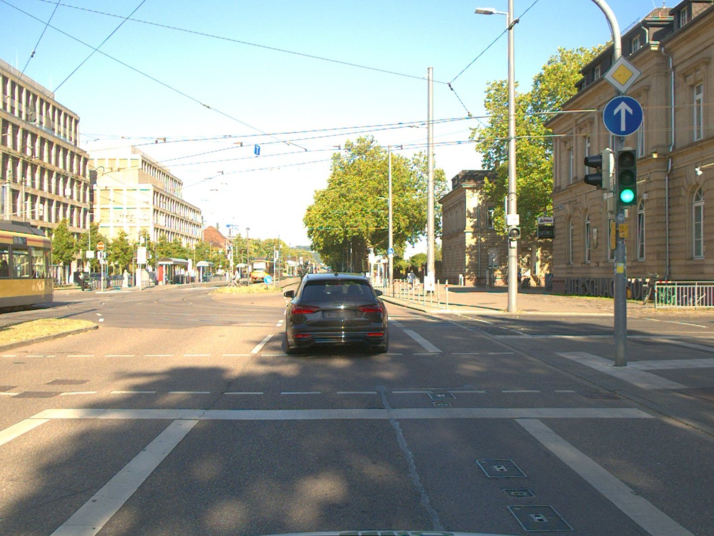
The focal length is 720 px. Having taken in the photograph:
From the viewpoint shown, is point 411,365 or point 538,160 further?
point 538,160

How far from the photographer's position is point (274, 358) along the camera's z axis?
40.6ft

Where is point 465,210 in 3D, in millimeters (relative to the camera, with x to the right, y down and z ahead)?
(11033, -5631, 73416)

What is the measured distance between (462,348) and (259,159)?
13567 mm

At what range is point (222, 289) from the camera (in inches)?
2016

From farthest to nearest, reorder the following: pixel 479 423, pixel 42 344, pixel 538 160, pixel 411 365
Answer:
pixel 538 160 → pixel 42 344 → pixel 411 365 → pixel 479 423

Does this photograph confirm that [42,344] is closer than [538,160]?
Yes

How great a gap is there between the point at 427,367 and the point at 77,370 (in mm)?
5345

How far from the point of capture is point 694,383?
9.40 m

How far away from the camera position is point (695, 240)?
28.8m

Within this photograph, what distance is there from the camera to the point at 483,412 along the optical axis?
7743mm

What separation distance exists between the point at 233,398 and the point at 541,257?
67.9 meters

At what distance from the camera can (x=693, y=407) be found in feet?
26.0

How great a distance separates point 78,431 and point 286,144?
1658 cm

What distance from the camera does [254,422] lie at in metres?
7.30

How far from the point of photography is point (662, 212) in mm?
30237

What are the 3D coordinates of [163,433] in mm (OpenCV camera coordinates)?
(-1797, 1467, 6714)

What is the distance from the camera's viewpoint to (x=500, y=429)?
6946mm

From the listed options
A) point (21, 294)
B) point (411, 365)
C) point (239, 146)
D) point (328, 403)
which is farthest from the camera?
point (21, 294)

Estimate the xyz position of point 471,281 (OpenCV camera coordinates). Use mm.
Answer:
(11643, 1267, 72990)

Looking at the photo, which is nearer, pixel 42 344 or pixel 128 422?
pixel 128 422

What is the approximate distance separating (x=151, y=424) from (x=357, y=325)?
535cm

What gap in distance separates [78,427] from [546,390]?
5.51 metres
